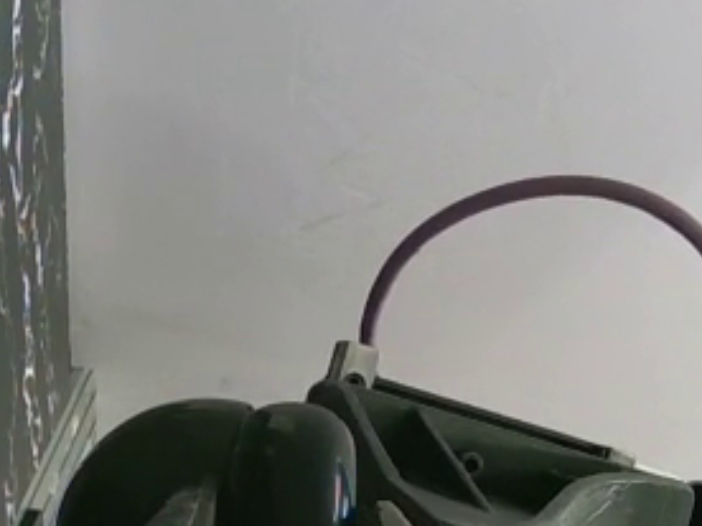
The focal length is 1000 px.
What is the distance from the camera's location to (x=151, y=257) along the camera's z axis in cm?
78.6

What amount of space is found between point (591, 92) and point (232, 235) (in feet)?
0.934

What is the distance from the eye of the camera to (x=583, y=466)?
0.244 metres

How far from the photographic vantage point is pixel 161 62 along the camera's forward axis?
28.83 inches

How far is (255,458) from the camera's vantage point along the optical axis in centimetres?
13.8

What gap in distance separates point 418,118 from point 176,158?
0.596 ft

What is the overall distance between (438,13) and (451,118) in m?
0.074

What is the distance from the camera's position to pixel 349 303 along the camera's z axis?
803 millimetres

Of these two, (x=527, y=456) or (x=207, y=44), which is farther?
(x=207, y=44)

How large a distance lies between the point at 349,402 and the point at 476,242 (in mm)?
578

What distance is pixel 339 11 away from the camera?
0.725m

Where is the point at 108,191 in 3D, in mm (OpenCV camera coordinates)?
(-185, -53, 764)

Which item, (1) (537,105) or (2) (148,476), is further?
(1) (537,105)

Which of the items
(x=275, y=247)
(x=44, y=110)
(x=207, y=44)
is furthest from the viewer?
(x=275, y=247)

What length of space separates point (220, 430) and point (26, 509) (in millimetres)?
548

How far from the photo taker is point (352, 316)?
31.80 inches

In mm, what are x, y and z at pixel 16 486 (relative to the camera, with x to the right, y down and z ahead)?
(-213, 142, 614)

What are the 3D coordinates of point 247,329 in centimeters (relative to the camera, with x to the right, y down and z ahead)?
(-8.4, 5.5, 81.2)

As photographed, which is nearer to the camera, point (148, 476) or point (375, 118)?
point (148, 476)

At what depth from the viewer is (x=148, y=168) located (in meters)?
0.760

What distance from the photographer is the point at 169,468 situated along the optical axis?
15.4 centimetres

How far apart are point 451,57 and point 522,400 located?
0.285 m

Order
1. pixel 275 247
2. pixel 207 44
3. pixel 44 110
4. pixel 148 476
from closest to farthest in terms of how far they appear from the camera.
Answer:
pixel 148 476
pixel 44 110
pixel 207 44
pixel 275 247
